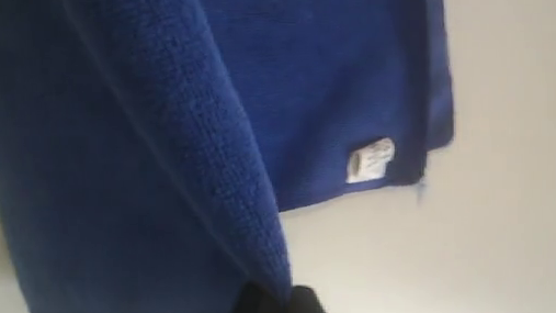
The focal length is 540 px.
Estimate the white tag seen at [369, 158]'s real width, not how big it looks in the image. Roughly is fine. 0.02 metres.
